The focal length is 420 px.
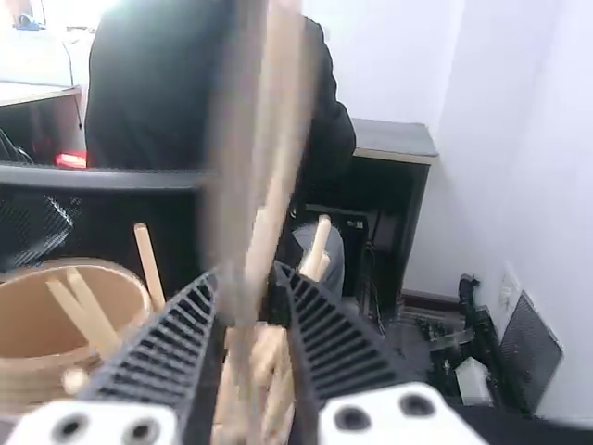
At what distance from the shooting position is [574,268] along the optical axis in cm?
88.7

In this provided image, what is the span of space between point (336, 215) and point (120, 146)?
752 millimetres

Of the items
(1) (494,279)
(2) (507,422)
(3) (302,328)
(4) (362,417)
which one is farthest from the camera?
(1) (494,279)

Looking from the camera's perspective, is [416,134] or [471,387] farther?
[416,134]

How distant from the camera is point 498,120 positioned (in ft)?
4.106

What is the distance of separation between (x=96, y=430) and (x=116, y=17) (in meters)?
0.704

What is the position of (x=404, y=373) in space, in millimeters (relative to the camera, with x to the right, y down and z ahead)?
(23, 32, 88)

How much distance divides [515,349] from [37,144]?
182.2 centimetres

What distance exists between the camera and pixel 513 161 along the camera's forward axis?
1.246m

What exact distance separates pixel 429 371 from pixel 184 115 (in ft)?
2.834

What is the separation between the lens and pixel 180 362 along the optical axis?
92 millimetres

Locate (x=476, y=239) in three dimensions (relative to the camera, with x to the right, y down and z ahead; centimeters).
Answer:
(59.3, 7.3, 134.9)

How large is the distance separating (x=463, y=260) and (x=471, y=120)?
1.456ft

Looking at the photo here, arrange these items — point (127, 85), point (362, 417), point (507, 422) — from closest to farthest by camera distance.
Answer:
point (362, 417)
point (507, 422)
point (127, 85)

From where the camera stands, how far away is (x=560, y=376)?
857 millimetres

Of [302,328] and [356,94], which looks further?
[356,94]

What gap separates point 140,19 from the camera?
2.103ft

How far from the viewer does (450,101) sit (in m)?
1.290

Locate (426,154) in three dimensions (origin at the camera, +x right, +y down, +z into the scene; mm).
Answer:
(377, -174, 1172)

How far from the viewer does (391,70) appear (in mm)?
1384

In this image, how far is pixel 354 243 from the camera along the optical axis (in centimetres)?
130.9

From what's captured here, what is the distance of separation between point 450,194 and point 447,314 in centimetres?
37.7

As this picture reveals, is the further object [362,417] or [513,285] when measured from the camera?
[513,285]
